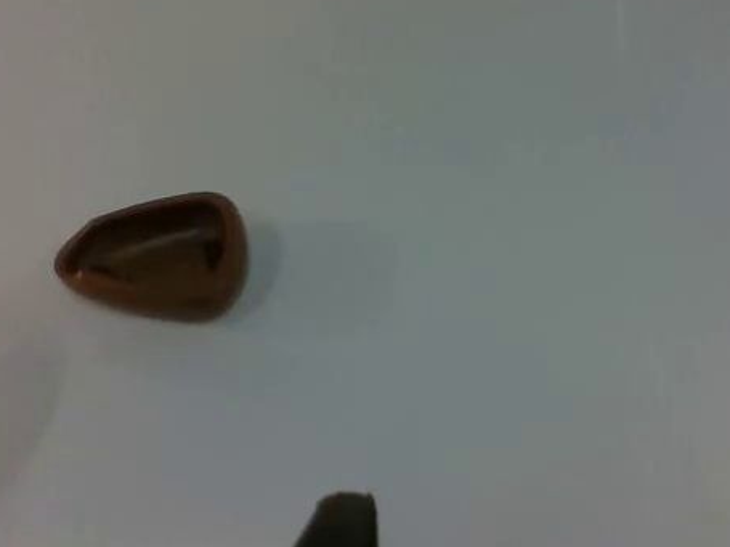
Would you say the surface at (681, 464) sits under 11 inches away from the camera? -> no
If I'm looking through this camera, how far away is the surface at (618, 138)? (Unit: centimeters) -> That's 56.6 centimeters.
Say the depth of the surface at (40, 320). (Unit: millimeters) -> Around 502 millimeters.
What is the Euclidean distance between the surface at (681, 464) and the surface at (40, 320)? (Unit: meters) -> I get 0.316 meters.
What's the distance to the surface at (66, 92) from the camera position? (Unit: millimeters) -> Estimated at 622 millimeters.
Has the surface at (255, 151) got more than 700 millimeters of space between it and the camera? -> no
